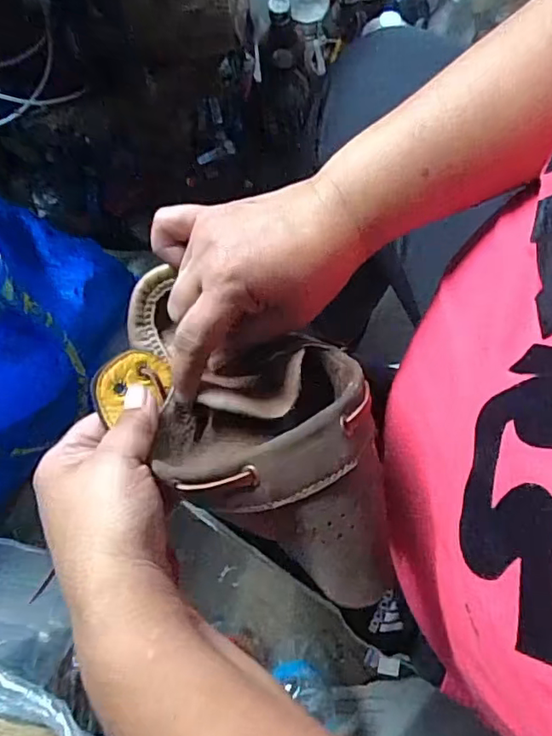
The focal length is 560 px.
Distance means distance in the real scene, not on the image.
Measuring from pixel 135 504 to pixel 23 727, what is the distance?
0.641 feet

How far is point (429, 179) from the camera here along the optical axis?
0.280 m

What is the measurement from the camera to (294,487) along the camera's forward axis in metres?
0.225

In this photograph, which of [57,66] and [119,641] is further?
[57,66]

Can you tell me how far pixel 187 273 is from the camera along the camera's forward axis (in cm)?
29.8

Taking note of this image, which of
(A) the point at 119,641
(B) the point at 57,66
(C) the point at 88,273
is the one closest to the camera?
(A) the point at 119,641

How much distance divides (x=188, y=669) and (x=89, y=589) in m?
0.051

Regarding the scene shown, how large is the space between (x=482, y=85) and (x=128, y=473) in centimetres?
25.1

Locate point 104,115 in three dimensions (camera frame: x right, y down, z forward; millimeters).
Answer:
(-184, -272, 612)

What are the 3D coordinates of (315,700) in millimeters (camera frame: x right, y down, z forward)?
(45, 379, 626)

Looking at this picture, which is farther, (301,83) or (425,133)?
(301,83)

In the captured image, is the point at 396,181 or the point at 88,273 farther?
the point at 88,273

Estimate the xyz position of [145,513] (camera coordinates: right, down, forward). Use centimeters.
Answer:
(-5.8, 6.4, 24.8)

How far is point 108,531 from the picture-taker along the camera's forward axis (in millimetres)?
237

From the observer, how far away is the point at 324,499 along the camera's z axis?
8.95 inches

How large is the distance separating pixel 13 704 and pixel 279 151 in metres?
0.753

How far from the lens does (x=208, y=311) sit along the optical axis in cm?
28.4

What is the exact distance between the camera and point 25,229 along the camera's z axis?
657 mm

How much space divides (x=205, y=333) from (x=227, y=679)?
15.7 cm

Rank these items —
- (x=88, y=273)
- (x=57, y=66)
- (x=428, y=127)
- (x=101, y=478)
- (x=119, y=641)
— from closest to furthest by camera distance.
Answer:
(x=119, y=641) < (x=101, y=478) < (x=428, y=127) < (x=57, y=66) < (x=88, y=273)

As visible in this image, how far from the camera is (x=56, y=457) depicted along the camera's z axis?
0.276m

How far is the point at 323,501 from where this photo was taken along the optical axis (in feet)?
0.746

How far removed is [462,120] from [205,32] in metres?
0.404
